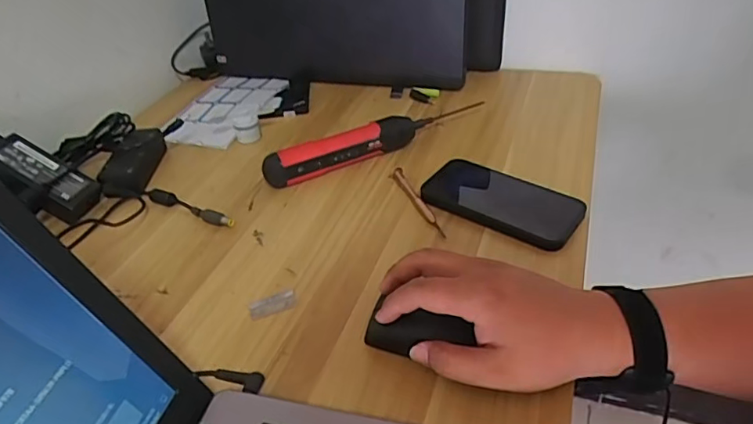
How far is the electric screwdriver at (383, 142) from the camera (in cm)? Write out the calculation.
Edge pixels: (262, 176), (484, 101)
Real size parallel to the image plane ~ 26.4 cm
Apparent size = sqrt((484 - 262)**2 + (176 - 101)**2) = 234 px
Focal length ~ 540 px
Distance = focal length * real size / apparent size = 540 * 26.4 / 234 = 60.9 cm
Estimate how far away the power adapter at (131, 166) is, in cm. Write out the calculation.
Edge pixels: (154, 128), (111, 196)
Real size parallel to the image plane ~ 9.4 cm
Apparent size = sqrt((154 - 111)**2 + (196 - 128)**2) = 80 px
Distance = focal length * real size / apparent size = 540 * 9.4 / 80 = 63.5 cm
